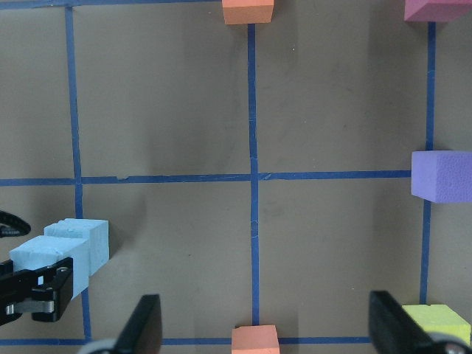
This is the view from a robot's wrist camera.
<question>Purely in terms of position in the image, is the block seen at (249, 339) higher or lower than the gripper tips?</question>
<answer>lower</answer>
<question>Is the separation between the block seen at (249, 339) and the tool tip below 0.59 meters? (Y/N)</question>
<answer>Y</answer>
